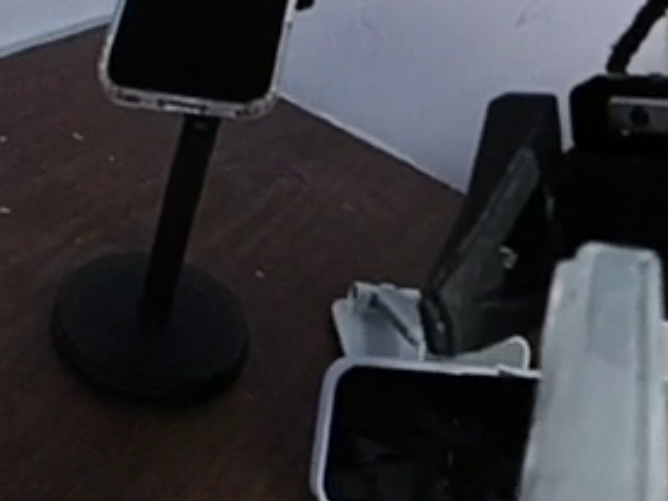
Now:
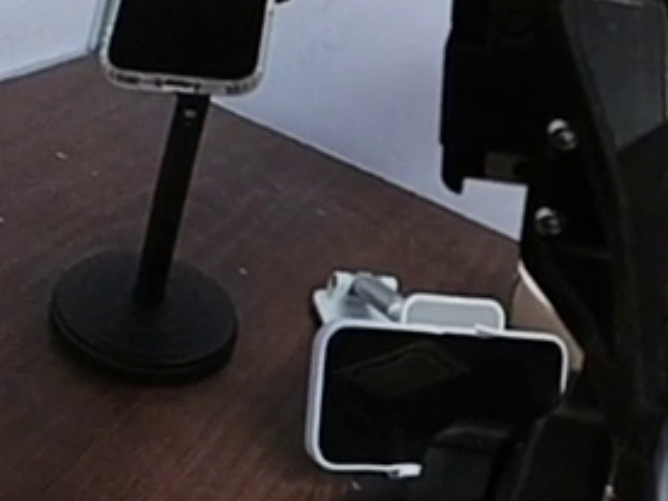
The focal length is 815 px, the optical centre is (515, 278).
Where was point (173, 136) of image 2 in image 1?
[181, 150]
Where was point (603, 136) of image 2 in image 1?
moved
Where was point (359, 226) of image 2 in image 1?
[387, 223]
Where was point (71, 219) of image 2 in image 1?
[82, 211]
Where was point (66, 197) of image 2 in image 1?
[79, 185]
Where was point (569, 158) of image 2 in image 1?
moved
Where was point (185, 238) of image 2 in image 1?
[201, 235]
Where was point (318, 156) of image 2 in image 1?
[349, 141]
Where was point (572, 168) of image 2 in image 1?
moved
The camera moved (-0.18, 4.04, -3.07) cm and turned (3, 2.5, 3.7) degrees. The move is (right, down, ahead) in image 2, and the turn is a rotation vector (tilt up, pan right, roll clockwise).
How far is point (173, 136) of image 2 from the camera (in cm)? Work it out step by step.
In image 1: (181, 150)
Lens distortion: too large to triangulate
Depth: about 38.4 cm
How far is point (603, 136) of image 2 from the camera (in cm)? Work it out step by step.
In image 1: it moved, so can't triangulate
Depth: about 12.5 cm
